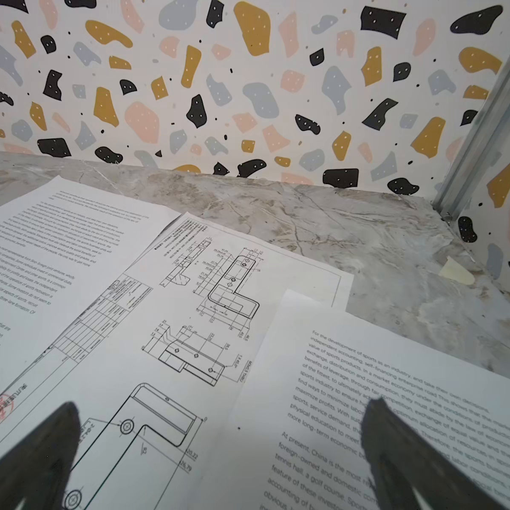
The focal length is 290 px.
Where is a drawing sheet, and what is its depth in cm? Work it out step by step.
Position in the image: (153, 364)
Endpoints: (74, 321), (208, 454)
Size in the image = √((208 - 74)² + (454 - 321)²) = 189 px
True size ≈ 14.2 cm
Distance from the camera = focal length · true size / size in the image = 290 · 14.2 / 189 = 21.8 cm
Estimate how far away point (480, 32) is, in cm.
34.9
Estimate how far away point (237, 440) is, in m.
0.178
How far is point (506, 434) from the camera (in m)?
0.189
